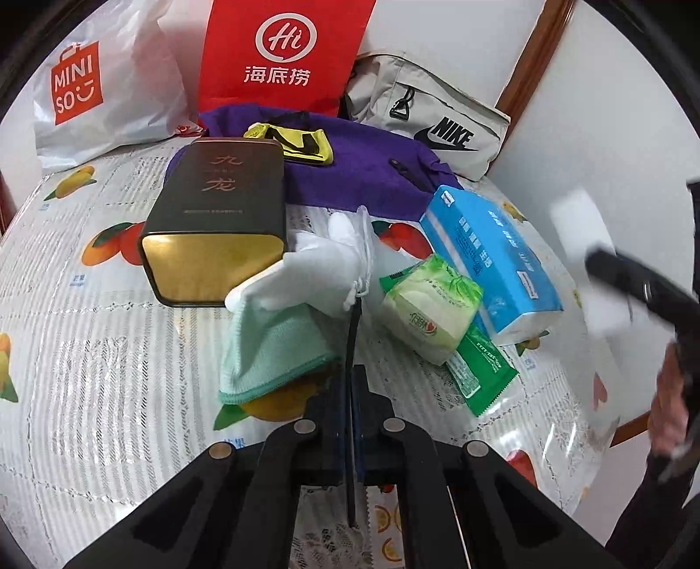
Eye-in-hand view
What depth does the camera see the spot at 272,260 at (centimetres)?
13.5 cm
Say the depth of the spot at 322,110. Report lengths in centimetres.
34.8 cm
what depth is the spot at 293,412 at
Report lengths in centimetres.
13.4 cm
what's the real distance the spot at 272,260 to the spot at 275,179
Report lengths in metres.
0.054 m
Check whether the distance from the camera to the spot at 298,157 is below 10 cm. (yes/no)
no
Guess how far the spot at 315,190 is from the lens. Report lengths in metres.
0.232 m
